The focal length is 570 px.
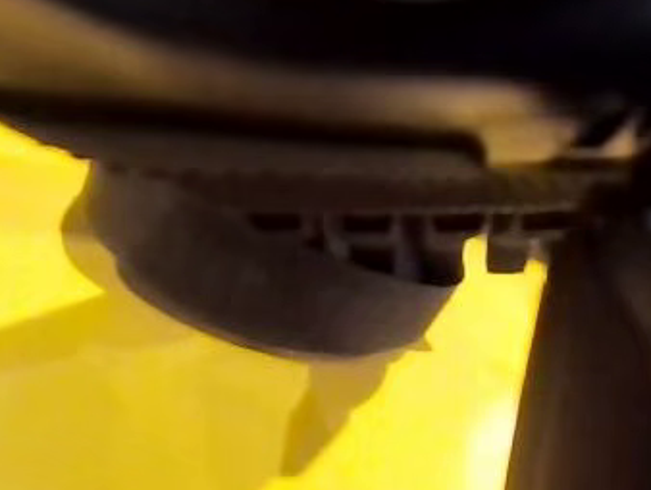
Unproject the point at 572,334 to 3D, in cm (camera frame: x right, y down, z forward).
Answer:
(2.2, 0.8, 4.8)

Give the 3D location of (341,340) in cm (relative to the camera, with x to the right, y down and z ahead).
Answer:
(0.3, 2.0, 11.7)

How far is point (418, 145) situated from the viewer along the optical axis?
54 mm

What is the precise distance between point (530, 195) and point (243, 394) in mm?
122

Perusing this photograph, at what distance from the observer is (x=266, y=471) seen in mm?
140

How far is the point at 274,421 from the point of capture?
0.153 m

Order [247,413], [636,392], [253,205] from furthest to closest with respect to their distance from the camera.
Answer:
[247,413] → [253,205] → [636,392]

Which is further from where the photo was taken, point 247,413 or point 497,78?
point 247,413

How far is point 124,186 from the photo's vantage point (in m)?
0.124

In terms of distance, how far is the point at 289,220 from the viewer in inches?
4.27

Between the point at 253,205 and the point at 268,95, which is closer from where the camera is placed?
the point at 268,95

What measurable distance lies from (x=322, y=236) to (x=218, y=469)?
67mm

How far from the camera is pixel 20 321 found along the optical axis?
0.158 meters

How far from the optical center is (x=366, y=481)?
0.471 feet

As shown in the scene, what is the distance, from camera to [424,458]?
0.153 metres

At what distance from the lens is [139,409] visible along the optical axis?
0.146m

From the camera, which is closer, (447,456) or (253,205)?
(253,205)

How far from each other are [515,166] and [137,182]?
0.087 m

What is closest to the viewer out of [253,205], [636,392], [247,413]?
[636,392]

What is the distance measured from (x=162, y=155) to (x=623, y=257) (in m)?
0.042

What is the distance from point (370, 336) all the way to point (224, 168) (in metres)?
0.067

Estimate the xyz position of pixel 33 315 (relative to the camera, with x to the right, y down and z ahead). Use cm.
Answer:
(-7.5, 1.9, 16.1)

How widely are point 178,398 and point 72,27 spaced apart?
0.120 meters
